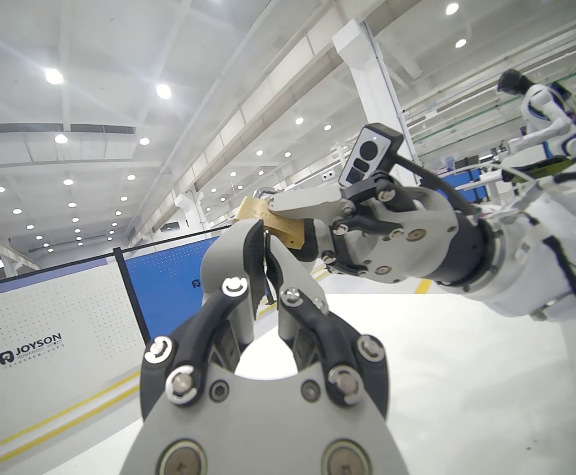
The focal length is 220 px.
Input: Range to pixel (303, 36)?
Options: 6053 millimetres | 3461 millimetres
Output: 6053 millimetres
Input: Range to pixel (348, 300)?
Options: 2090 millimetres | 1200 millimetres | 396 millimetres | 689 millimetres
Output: 689 millimetres
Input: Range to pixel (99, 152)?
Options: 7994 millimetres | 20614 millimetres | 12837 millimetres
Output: 7994 millimetres
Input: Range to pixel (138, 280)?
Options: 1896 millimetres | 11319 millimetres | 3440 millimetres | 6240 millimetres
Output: 1896 millimetres
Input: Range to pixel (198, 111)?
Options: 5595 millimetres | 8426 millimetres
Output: 8426 millimetres
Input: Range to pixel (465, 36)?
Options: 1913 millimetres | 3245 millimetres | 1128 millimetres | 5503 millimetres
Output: 5503 millimetres
